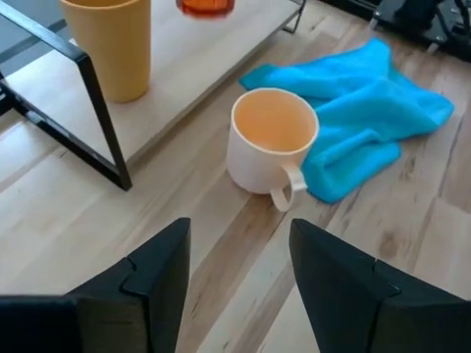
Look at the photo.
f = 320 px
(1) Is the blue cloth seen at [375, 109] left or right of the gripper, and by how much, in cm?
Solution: right 19.5
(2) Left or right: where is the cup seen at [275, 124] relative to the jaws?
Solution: right
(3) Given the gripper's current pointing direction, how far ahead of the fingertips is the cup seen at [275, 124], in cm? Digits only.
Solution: 26.4
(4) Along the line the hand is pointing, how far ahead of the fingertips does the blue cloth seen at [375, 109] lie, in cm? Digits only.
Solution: 32.3
